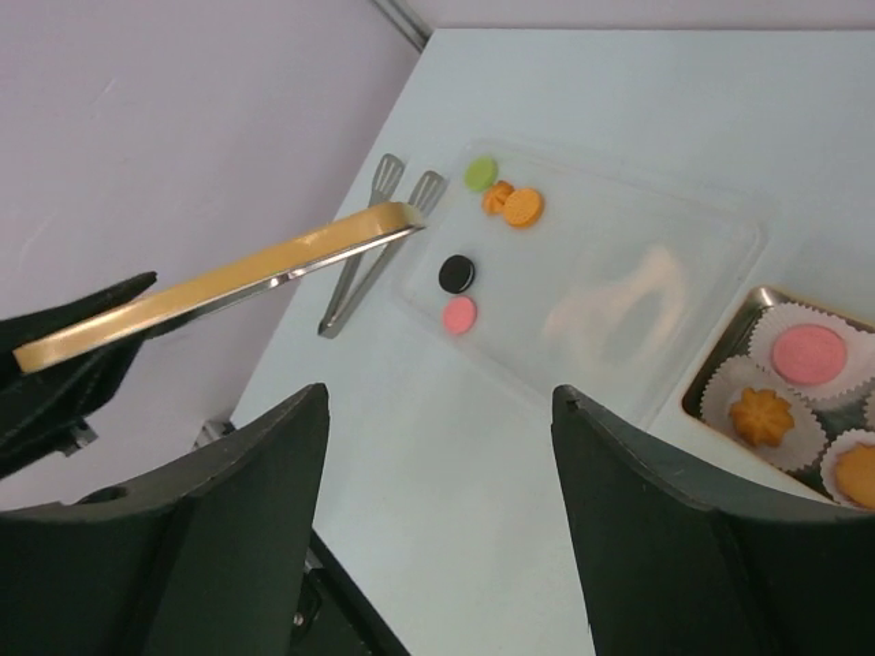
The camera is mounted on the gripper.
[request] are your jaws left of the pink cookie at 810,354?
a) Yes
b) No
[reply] a) Yes
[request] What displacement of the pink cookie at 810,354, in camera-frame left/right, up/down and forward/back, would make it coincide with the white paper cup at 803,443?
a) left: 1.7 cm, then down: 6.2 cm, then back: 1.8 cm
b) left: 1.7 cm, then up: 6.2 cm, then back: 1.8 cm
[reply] a) left: 1.7 cm, then down: 6.2 cm, then back: 1.8 cm
